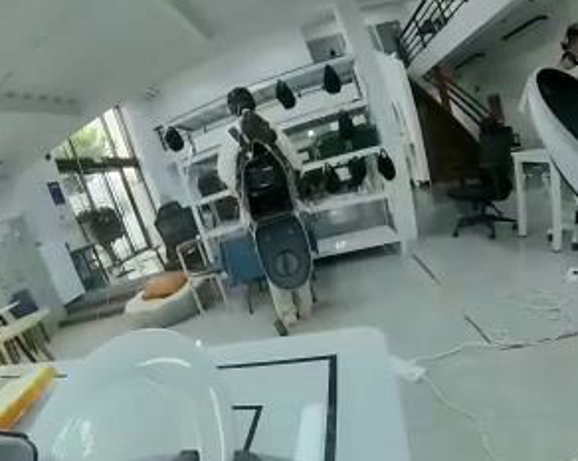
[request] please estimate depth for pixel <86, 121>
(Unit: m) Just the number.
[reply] 3.617
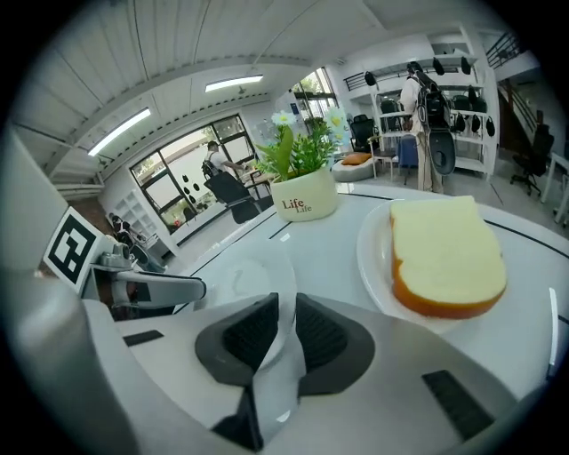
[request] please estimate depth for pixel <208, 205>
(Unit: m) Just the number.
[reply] 3.733
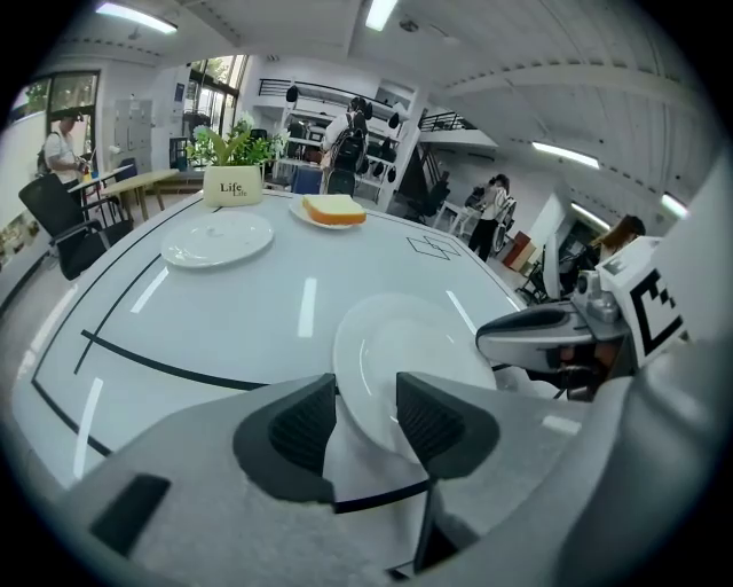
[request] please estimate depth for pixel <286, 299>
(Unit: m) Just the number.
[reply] 0.159
